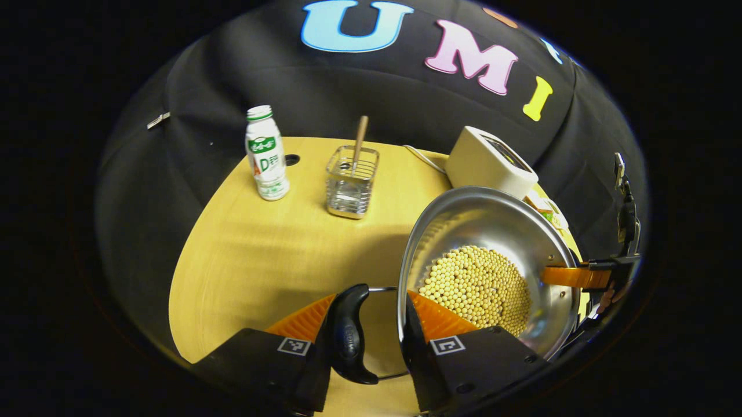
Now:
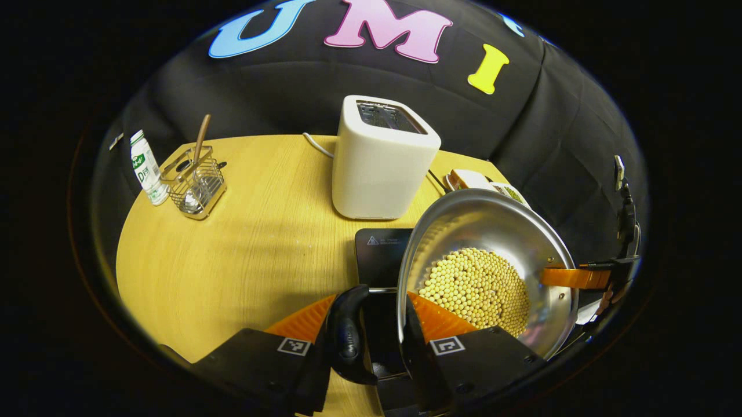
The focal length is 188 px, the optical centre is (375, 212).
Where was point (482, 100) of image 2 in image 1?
[531, 126]
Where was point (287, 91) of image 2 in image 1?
[389, 104]
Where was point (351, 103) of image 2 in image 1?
[485, 142]
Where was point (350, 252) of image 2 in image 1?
hidden
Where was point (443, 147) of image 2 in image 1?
hidden
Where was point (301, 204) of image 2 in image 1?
hidden
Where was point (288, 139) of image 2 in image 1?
[399, 150]
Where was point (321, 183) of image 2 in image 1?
hidden
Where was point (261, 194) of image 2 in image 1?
[411, 200]
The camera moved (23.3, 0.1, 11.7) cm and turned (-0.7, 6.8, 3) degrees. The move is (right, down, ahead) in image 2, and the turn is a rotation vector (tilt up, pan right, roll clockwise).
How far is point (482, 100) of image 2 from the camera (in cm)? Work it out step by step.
Same point in image 1: (531, 126)
Lens distortion: too large to triangulate
Depth ~ 55.2 cm
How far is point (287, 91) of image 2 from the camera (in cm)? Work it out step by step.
Same point in image 1: (389, 104)
Lens distortion: too large to triangulate
Depth ~ 41.1 cm
